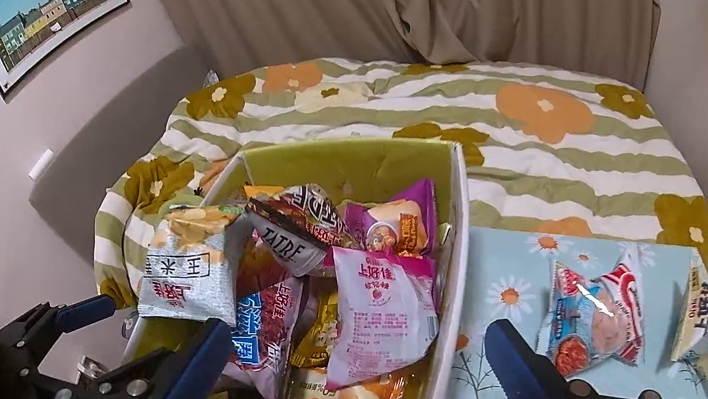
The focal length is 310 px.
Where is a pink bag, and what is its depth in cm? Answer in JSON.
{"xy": [380, 314], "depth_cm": 19.3}
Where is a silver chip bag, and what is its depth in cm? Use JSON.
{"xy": [187, 280], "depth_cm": 20.8}
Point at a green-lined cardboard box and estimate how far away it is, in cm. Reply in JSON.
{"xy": [454, 275], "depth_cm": 19.2}
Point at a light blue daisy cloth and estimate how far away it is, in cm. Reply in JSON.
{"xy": [513, 295], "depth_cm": 28.3}
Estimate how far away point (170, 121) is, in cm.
94.5
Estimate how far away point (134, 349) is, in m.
0.21
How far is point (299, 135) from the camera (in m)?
0.91
